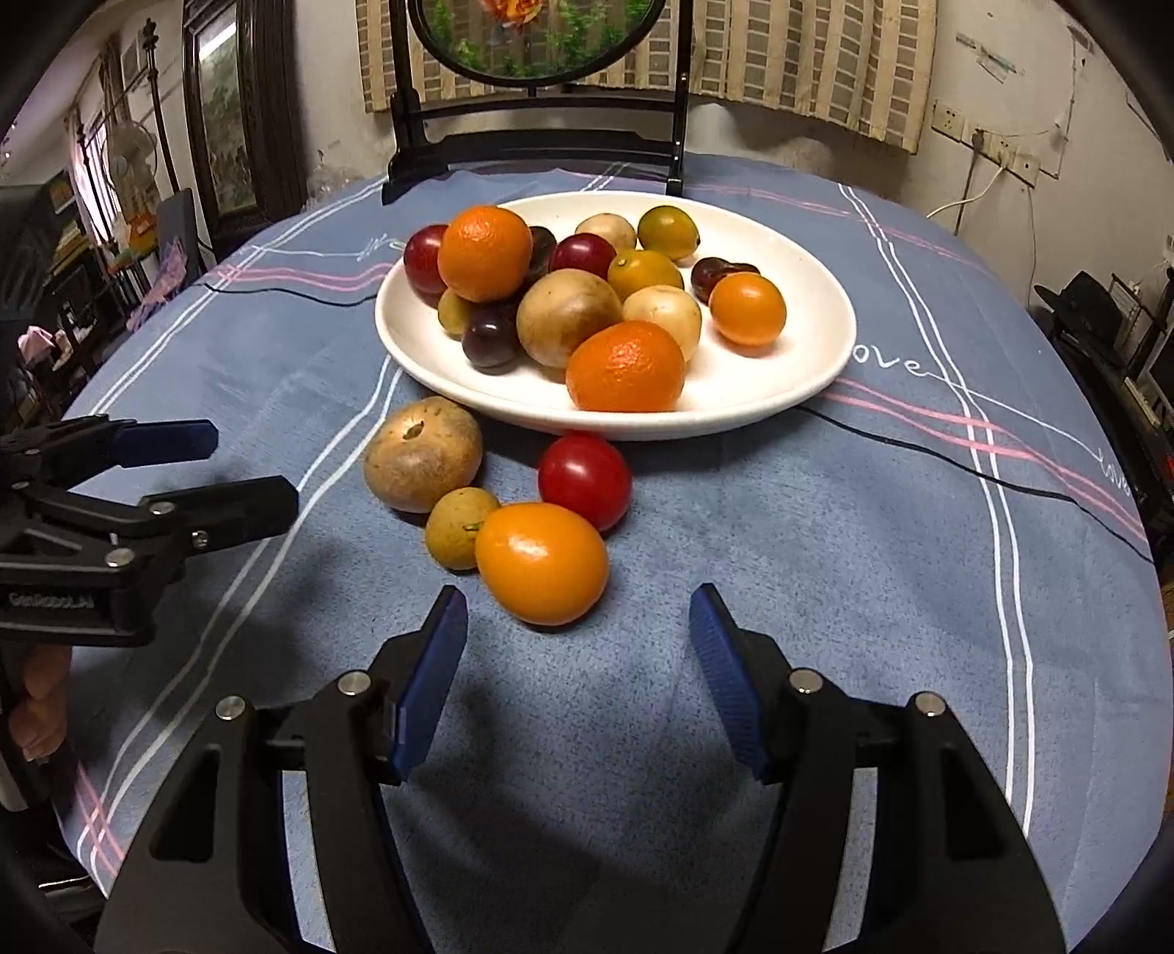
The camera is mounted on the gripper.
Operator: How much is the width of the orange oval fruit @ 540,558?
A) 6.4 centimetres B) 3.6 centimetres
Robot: B)
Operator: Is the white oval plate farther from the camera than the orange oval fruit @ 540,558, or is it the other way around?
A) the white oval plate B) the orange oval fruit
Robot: A)
